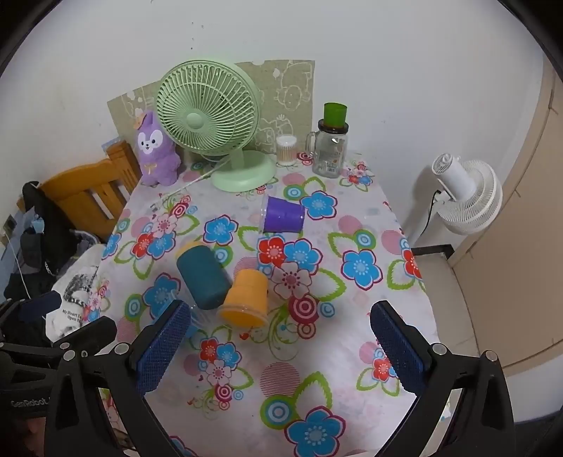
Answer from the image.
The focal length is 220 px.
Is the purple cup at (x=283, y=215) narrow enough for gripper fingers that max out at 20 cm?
Yes

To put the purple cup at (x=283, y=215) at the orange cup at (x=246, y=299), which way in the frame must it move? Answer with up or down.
Down

